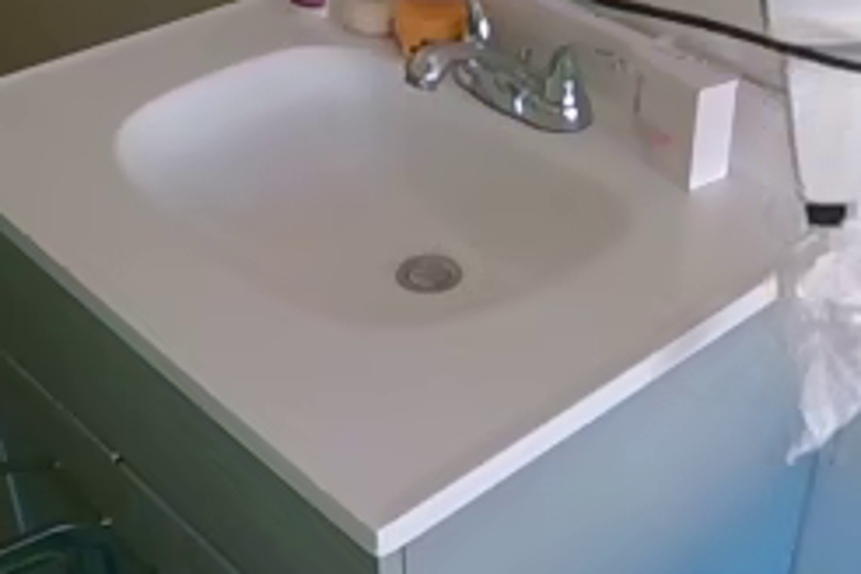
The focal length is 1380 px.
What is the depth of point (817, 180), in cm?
60.6
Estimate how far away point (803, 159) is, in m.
0.601
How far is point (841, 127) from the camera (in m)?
0.588
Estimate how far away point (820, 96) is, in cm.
58.3
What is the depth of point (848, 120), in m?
0.586
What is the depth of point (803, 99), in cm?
58.5
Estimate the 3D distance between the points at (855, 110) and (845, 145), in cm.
1.7
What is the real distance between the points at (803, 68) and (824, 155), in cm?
4.1
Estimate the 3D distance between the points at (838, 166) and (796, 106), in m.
0.035
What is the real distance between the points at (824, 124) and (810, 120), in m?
0.006
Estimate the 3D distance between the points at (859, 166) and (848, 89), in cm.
3.8
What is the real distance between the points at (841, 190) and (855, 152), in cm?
2.1
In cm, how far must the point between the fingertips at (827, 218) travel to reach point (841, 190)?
14.5
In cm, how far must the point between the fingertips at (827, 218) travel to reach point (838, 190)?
14.5
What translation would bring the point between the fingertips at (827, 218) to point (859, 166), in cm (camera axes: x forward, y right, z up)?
-15.2, -1.8, 2.0
